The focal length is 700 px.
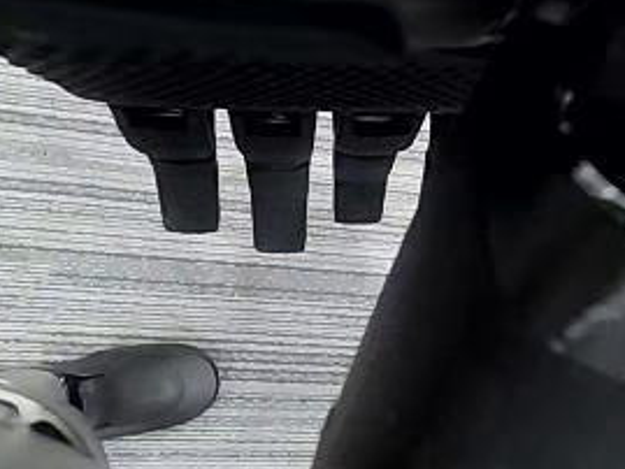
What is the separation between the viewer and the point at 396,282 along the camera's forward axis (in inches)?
2.75

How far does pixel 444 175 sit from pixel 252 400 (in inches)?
21.04

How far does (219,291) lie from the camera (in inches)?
22.62

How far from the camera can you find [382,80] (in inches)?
2.84

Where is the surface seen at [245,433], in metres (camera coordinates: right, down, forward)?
(-0.054, 0.161, 0.573)

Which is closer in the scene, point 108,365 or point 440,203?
point 440,203

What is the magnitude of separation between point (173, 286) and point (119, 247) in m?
0.052

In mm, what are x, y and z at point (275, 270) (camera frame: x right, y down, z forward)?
(-30, 30, 586)

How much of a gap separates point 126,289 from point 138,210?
6.3 cm

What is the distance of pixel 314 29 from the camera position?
0.199 feet

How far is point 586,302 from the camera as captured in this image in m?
0.051

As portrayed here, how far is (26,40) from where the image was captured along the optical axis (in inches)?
2.65

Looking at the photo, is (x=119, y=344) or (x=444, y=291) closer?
(x=444, y=291)

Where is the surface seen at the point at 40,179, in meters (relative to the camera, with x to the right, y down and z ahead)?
(-0.209, -0.042, 0.556)

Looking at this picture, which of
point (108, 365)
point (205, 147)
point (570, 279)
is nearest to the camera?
point (570, 279)

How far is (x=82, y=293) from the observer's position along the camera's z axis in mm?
555

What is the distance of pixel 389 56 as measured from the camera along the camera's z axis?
65 mm

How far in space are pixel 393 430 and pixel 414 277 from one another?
0.047 ft

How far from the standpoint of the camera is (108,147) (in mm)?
567

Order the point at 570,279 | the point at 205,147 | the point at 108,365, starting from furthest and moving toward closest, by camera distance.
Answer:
the point at 108,365
the point at 205,147
the point at 570,279

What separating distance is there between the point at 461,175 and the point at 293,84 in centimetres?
2.5

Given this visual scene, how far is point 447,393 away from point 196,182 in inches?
3.81

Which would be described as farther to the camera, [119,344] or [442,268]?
[119,344]
